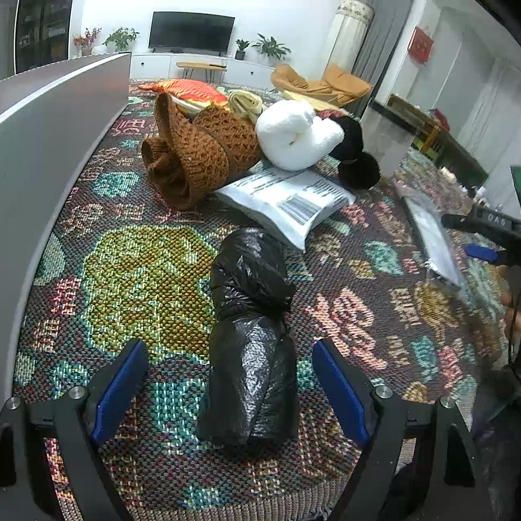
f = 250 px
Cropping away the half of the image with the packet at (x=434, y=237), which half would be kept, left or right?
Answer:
left
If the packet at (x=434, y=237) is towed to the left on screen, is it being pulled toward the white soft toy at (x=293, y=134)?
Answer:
yes
